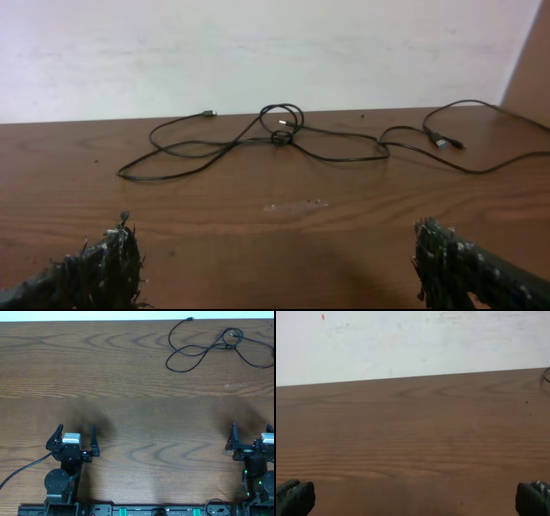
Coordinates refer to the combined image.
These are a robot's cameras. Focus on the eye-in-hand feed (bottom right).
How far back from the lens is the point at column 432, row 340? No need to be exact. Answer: Looks like 56 centimeters.
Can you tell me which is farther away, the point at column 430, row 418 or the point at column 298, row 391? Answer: That's the point at column 298, row 391.
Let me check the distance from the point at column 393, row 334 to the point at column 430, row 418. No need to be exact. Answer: I'd say 25 centimeters.
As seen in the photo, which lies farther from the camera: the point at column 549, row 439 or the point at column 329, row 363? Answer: The point at column 329, row 363 is the more distant one.
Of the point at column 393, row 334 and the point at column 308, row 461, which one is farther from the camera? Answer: It would be the point at column 393, row 334.
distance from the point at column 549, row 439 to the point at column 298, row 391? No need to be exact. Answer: Roughly 57 centimeters.
